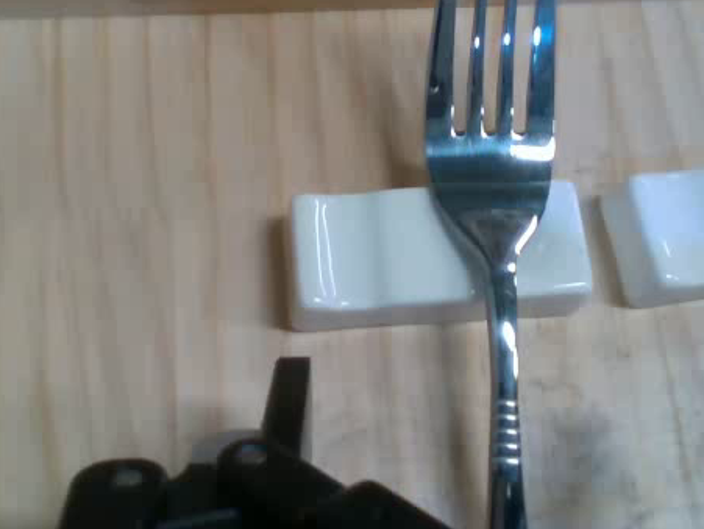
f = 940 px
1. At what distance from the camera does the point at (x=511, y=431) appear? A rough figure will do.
22 cm
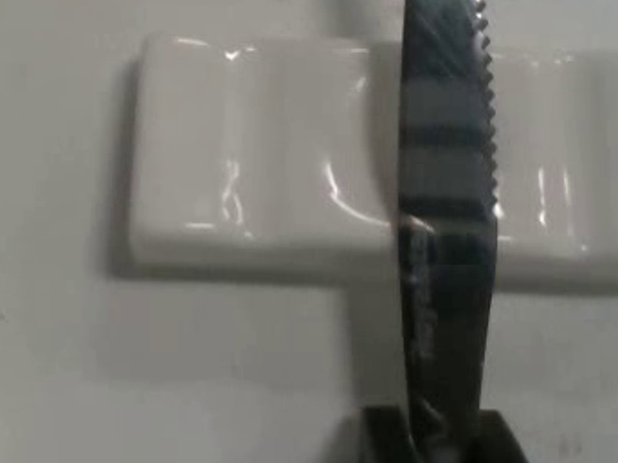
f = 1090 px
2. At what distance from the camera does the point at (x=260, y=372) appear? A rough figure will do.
20 cm
